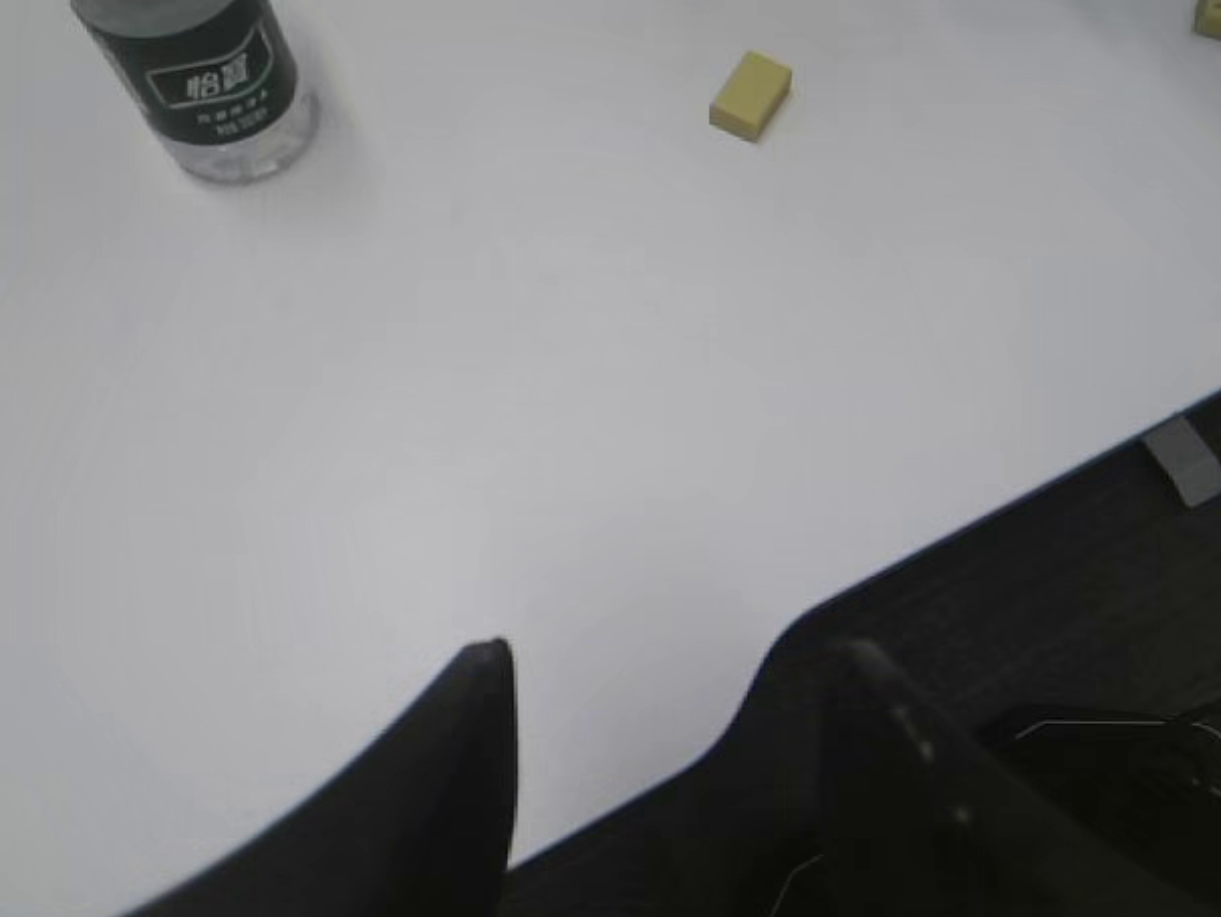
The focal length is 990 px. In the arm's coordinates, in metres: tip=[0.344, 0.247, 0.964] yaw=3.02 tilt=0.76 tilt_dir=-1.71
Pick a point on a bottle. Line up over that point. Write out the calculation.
Bottle: at (208, 83)
Going straight down, the gripper lands at: (643, 810)
Offset right in the picture ≈ -0.146 m
Offset up in the picture ≈ 0.219 m
Picture right, in the arm's axes = (cos(yaw), sin(yaw)) = (cos(3.02), sin(3.02)) = (-0.993, 0.121)
Picture up, in the arm's axes = (-sin(yaw), cos(yaw)) = (-0.121, -0.993)
Move = offset right * picture right + offset up * picture up = -0.146 * (-0.993, 0.121) + 0.219 * (-0.121, -0.993) = (0.118, -0.235) m
New position = tip + move = (0.344, 0.247) + (0.118, -0.235) = (0.462, 0.012) m
Length of the move = sqrt(0.118^2 + (-0.235)^2) = 0.263 m
Lined up before moving (within 0.02 m)? 0.263 >= 0.02, so no
